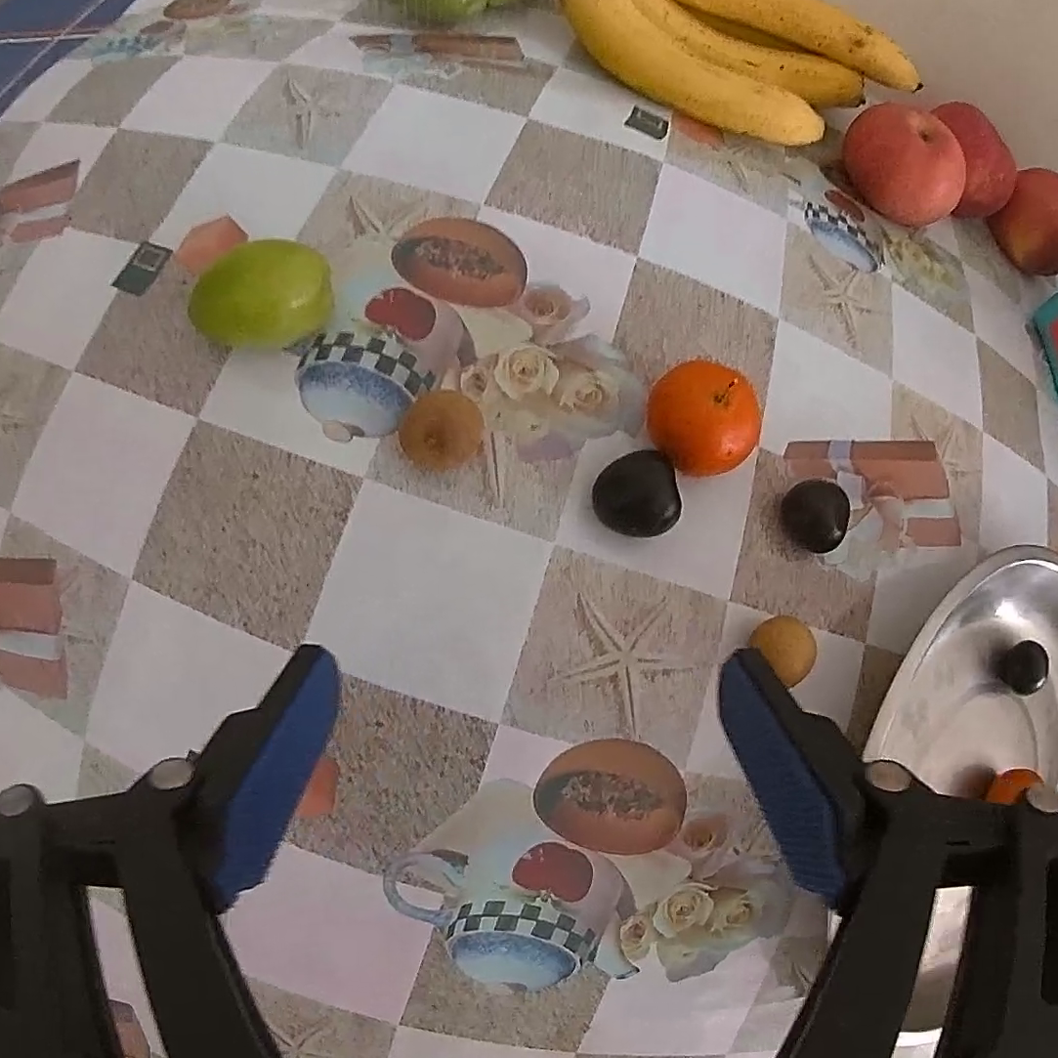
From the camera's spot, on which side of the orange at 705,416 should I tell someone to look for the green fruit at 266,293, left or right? left
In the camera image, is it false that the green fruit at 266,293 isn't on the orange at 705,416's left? yes
